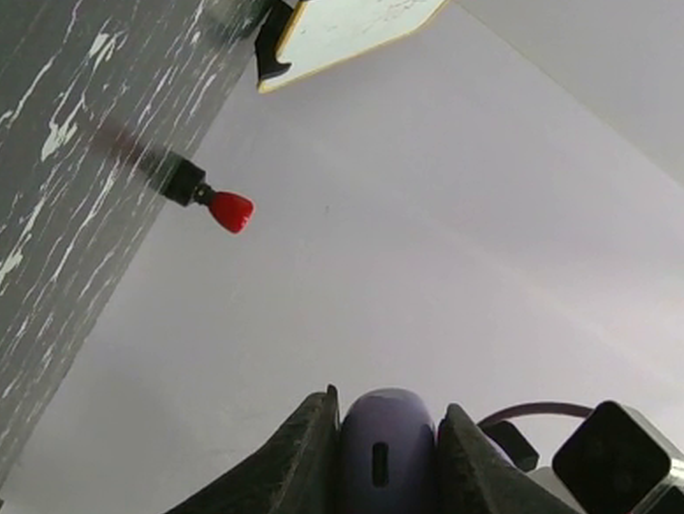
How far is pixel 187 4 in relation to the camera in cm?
27.6

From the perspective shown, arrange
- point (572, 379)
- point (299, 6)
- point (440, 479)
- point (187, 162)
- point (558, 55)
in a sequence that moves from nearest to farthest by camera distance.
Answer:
point (440, 479), point (299, 6), point (187, 162), point (558, 55), point (572, 379)

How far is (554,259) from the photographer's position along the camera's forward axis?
2.811ft

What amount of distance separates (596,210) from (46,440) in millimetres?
699

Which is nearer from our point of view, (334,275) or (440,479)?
(440,479)

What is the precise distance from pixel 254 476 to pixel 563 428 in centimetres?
82.8

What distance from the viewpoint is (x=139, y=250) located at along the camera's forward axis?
0.745 meters

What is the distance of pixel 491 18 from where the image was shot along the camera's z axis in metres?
0.807

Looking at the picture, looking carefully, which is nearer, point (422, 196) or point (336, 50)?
point (336, 50)

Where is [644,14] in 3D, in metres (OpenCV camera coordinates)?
(0.290, -0.231, 0.658)

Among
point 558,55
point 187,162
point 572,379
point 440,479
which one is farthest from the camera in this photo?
point 572,379

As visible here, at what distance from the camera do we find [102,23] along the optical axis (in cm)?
18.5

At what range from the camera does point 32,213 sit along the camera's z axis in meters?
0.222

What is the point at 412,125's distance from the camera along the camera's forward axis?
0.823 metres

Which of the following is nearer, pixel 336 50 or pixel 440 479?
pixel 440 479

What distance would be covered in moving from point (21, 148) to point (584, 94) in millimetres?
787

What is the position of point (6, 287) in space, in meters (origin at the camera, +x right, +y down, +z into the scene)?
(-0.114, 0.011, 0.242)

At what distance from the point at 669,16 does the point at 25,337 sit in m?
0.609

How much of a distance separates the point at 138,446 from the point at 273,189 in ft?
1.033

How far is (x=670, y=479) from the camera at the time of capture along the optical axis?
0.254 meters

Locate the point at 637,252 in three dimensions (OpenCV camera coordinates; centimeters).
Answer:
(39.0, -0.6, 88.5)

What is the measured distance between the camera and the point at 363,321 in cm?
80.0

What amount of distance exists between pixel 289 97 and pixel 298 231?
14.8 centimetres
